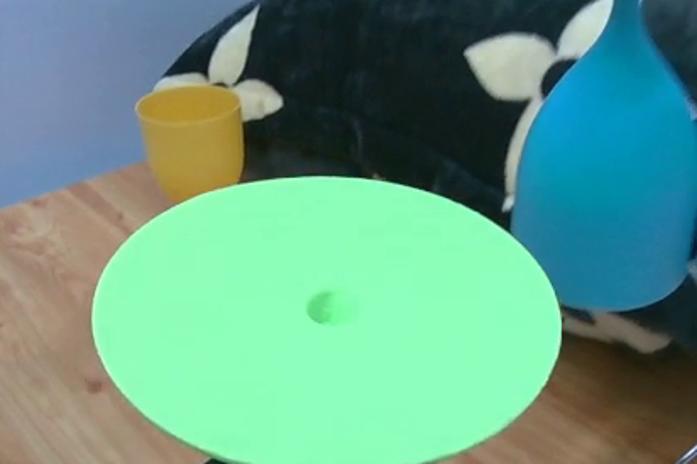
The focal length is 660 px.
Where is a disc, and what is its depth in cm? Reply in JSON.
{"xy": [312, 327], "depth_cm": 10.4}
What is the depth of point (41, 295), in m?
0.603
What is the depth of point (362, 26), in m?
0.555
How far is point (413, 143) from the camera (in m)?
0.518
